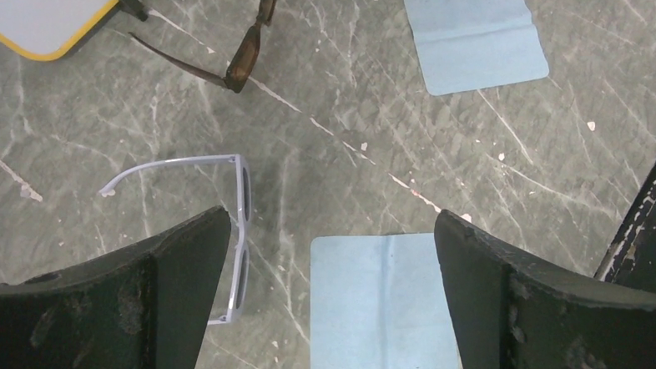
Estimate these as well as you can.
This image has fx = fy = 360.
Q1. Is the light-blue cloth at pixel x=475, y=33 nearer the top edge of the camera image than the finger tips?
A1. yes

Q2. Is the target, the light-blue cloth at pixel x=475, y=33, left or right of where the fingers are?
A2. right

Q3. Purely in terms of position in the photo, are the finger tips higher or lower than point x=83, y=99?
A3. lower

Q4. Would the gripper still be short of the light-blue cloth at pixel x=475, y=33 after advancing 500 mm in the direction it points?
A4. no

